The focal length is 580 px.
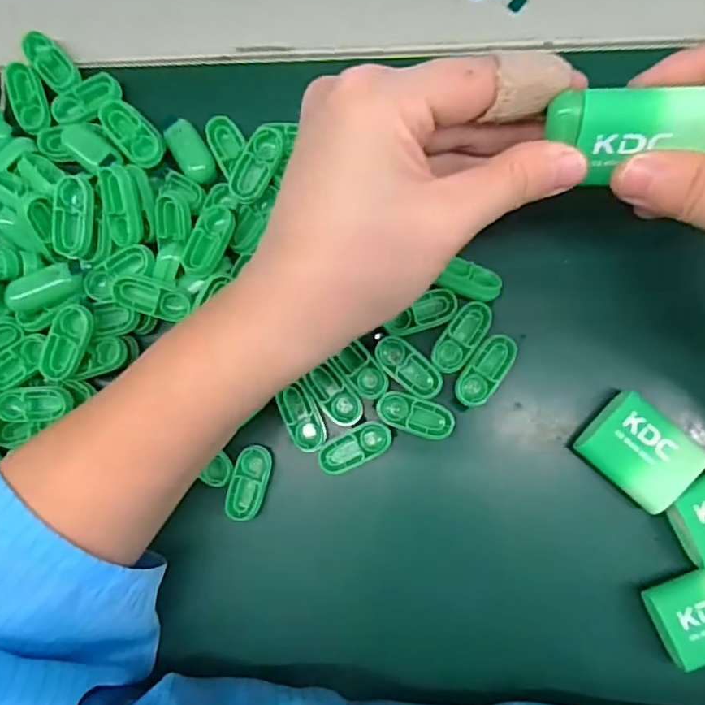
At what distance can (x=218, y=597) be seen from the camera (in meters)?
0.272

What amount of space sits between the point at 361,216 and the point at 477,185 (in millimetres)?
40

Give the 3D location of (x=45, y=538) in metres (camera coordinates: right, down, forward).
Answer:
(-0.108, 0.066, 0.195)

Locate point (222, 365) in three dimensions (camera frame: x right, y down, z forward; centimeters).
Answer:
(-4.4, 0.5, 19.3)

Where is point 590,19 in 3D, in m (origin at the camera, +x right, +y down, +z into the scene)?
(0.104, -0.145, 0.272)

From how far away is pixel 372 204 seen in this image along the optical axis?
177 millimetres

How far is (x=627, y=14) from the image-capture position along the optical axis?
10.68 inches

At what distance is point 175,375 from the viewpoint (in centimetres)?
19.5

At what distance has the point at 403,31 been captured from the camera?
0.942 feet

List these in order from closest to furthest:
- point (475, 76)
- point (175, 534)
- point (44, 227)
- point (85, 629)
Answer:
point (475, 76)
point (85, 629)
point (44, 227)
point (175, 534)

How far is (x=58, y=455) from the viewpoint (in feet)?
0.659

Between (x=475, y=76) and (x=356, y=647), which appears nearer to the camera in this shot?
(x=475, y=76)

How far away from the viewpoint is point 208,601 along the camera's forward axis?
0.884 ft

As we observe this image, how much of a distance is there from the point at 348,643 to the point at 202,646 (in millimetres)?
70

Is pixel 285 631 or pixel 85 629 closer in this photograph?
pixel 85 629

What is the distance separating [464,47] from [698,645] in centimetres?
27.8

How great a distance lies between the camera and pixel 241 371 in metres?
0.192

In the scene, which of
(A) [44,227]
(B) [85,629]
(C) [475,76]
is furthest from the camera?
(A) [44,227]

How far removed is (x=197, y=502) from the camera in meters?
0.290

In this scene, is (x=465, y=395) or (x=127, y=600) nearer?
(x=127, y=600)

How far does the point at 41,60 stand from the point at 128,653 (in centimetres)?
27.9

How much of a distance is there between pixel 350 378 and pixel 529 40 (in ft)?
0.573

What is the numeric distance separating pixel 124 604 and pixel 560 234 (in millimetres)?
244
